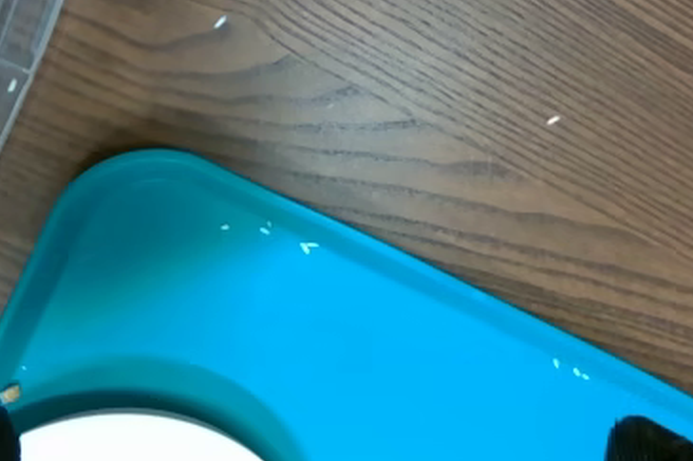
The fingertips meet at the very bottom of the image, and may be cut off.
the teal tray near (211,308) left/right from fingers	Left: 4.7 cm
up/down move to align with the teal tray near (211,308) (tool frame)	Down: 9.0 cm
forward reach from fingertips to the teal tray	16.9 cm
